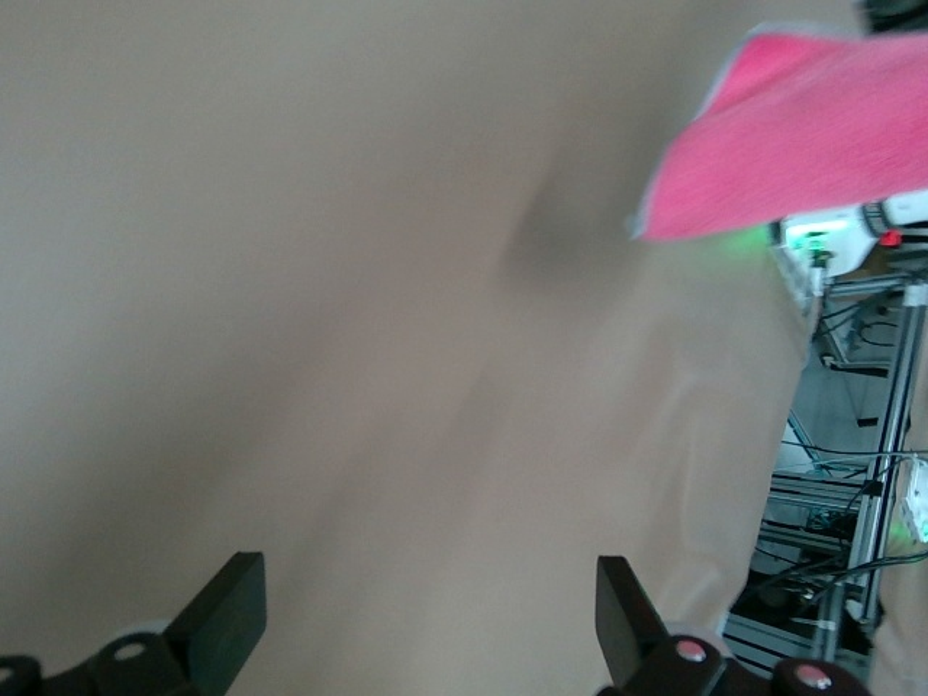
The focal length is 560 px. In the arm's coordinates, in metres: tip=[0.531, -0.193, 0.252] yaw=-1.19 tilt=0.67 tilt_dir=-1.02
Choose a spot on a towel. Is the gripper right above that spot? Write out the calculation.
Towel: pixel (809, 123)
Spot straight below the gripper: (214, 459)
Gap right in the picture: about 0.274 m
Gap up in the picture: about 0.198 m
Picture right, in the arm's axes = (cos(yaw), sin(yaw)) = (cos(-1.19), sin(-1.19)) = (0.372, -0.928)
Picture up, in the arm's axes = (-sin(yaw), cos(yaw)) = (0.928, 0.372)
Move = gap right * picture right + gap up * picture up = 0.274 * (0.372, -0.928) + 0.198 * (0.928, 0.372) = (0.286, -0.181) m
Goal = tip + move = (0.531, -0.193) + (0.286, -0.181) = (0.817, -0.374) m
Distance to move = sqrt(0.286^2 + (-0.181)^2) = 0.338 m
Lined up (within 0.02 m)? 0.338 >= 0.02, so no
